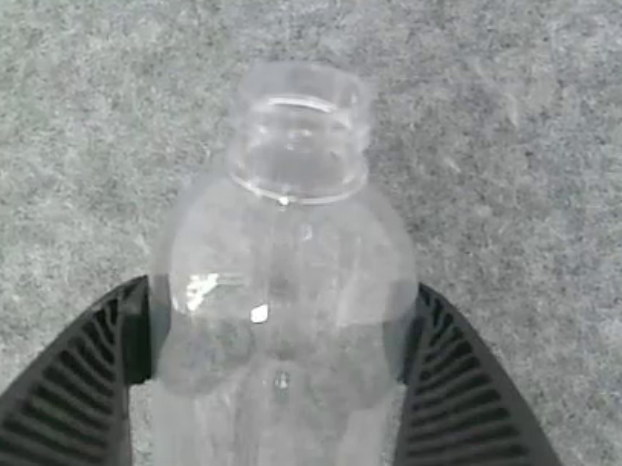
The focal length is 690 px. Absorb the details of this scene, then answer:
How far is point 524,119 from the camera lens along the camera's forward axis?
0.760 feet

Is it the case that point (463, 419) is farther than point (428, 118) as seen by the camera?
No

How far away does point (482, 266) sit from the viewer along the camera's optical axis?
8.77 inches

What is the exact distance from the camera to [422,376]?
110mm

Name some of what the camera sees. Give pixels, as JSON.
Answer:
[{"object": "open-necked bottle", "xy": [283, 265]}]

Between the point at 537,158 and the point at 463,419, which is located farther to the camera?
the point at 537,158

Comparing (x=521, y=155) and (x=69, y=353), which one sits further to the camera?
(x=521, y=155)

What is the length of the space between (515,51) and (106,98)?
14.2 centimetres

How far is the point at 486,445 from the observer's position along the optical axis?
0.306ft

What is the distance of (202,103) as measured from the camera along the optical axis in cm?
23.3

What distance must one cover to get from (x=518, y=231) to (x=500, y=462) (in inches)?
5.72

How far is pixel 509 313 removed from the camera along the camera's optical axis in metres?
0.220

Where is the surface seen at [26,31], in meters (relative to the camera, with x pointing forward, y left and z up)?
(0.239, 0.101, 0.072)

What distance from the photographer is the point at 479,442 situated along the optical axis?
94mm

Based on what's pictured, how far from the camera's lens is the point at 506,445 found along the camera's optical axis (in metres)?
0.093

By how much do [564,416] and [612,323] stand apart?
3.3cm

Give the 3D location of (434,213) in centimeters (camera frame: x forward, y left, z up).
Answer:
(22.6, -4.0, 0.7)

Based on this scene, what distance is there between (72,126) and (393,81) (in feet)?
0.365
